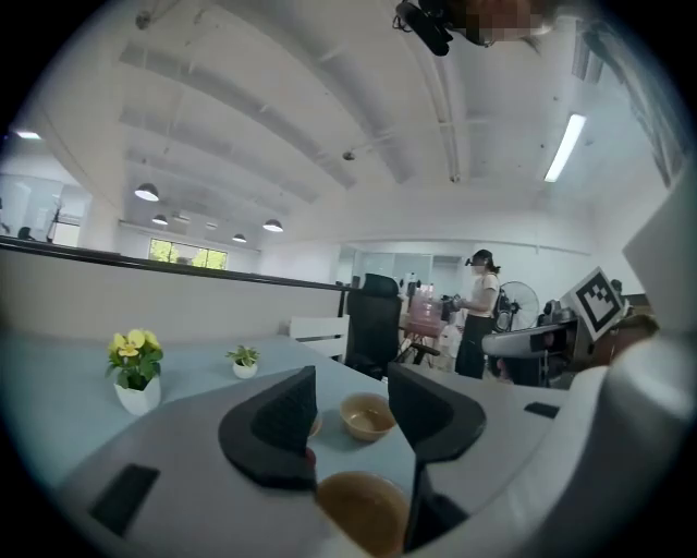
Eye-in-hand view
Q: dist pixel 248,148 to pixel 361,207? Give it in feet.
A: 9.4 ft
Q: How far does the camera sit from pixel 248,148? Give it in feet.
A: 8.2 ft
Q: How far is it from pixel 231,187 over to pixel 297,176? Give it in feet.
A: 6.2 ft
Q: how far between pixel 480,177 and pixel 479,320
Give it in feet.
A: 9.3 ft
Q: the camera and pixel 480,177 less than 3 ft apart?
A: no
